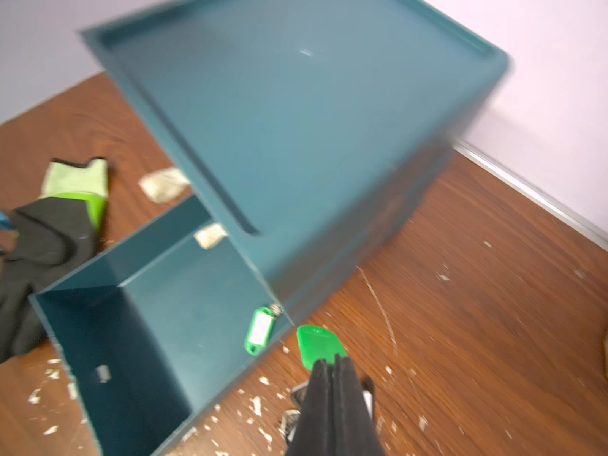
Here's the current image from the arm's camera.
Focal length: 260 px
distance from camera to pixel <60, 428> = 27.7 centimetres
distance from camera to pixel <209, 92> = 15.6 centimetres
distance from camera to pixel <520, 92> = 31.4 centimetres
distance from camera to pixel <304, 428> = 6.2 centimetres
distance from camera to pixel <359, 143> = 13.9 centimetres
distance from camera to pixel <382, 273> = 34.7 centimetres
